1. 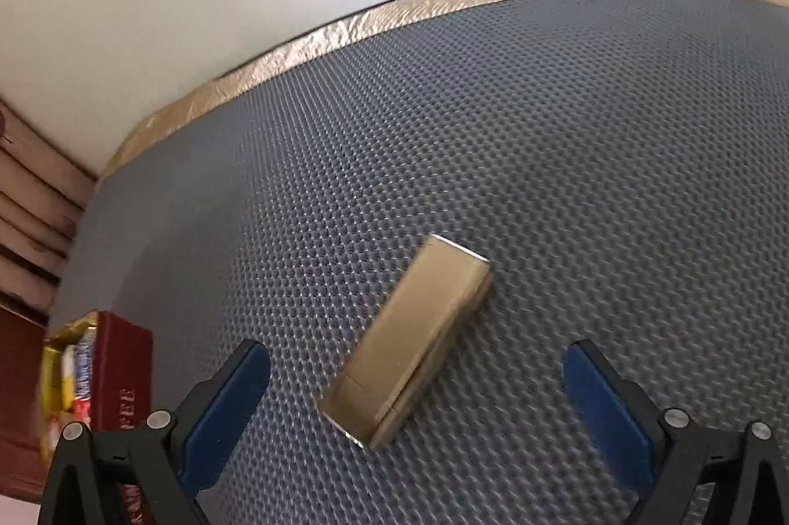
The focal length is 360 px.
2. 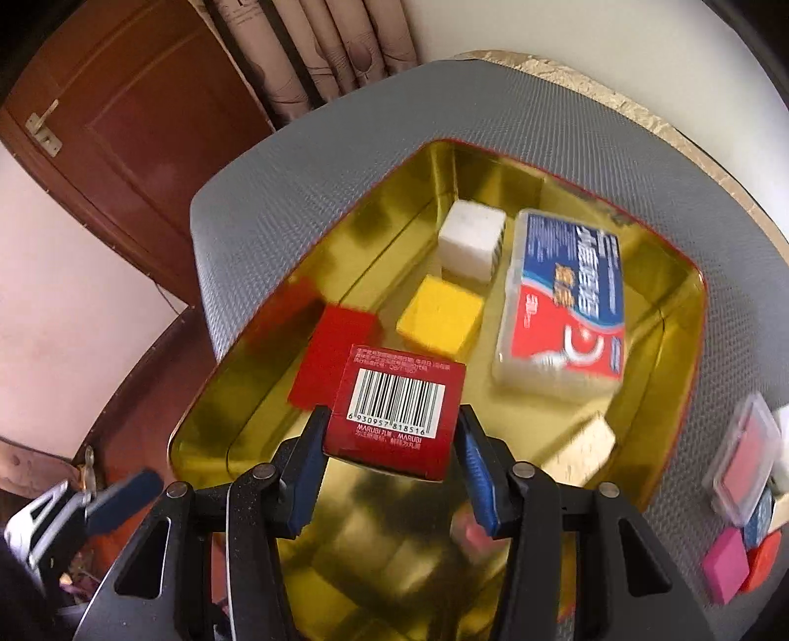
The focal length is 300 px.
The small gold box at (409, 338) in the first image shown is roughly 34 millimeters across.
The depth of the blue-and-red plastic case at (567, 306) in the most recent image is 115 millimeters.
